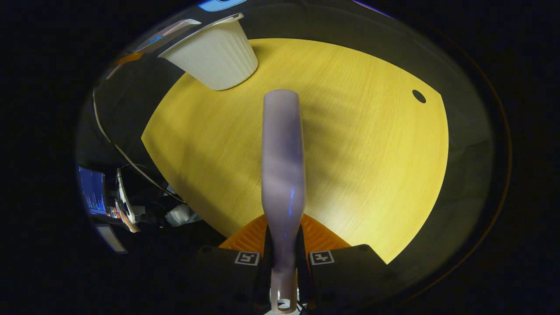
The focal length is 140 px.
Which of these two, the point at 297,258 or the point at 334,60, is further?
the point at 334,60

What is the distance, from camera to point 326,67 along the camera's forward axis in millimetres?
216

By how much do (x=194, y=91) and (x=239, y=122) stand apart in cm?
18.6

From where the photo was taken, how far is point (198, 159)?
0.24 meters

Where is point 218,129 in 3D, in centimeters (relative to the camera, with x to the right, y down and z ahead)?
(-11.5, -6.6, 23.6)

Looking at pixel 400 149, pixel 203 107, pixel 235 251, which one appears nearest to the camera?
pixel 235 251

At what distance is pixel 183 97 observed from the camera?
26.2cm

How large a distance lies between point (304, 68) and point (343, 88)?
0.299 ft

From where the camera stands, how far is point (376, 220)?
0.17m

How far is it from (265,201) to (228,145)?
0.17 metres

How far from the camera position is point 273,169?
3.79 inches

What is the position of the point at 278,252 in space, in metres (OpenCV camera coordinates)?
(-0.002, 0.085, 0.091)

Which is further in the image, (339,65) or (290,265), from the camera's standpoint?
(339,65)

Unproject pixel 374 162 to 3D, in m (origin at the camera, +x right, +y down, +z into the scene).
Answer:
(0.150, 0.004, 0.187)

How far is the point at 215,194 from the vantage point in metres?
0.23

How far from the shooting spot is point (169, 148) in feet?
0.84

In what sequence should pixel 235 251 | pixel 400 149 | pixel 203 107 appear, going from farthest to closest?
1. pixel 203 107
2. pixel 400 149
3. pixel 235 251

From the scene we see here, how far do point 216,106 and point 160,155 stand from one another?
210 millimetres

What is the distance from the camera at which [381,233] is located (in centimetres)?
17.1

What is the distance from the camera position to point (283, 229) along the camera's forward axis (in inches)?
3.66

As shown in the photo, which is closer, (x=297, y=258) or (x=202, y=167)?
(x=297, y=258)

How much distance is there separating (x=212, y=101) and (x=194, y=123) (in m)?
0.07

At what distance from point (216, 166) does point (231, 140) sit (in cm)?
5.9
